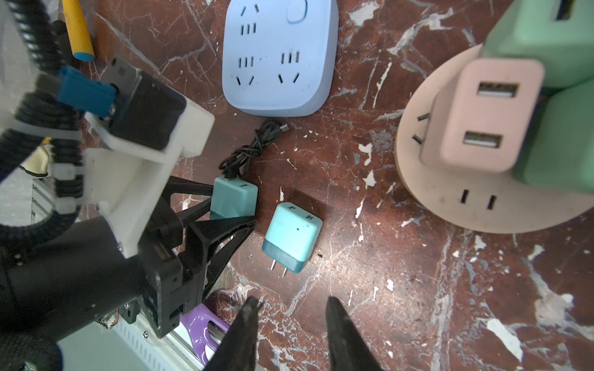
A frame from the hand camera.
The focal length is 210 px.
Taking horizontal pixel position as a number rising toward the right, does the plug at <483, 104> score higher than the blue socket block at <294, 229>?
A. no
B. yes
B.
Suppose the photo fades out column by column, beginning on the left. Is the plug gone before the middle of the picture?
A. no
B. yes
A.
